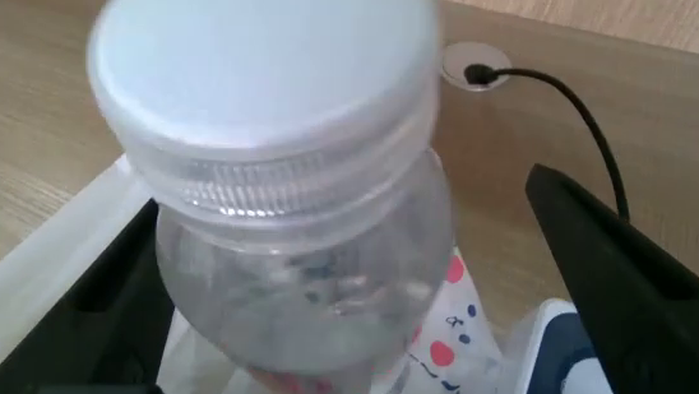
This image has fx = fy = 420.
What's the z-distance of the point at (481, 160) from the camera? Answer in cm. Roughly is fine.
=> approx. 28 cm
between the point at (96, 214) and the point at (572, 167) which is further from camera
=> the point at (572, 167)
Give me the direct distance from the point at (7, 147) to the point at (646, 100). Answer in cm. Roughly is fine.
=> approx. 48 cm
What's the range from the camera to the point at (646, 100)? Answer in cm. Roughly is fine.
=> approx. 31 cm
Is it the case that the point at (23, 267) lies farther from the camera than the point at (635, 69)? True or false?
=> false
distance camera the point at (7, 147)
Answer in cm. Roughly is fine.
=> approx. 30 cm
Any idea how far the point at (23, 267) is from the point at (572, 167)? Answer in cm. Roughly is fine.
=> approx. 32 cm
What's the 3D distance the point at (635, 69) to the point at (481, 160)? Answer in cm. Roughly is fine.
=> approx. 16 cm
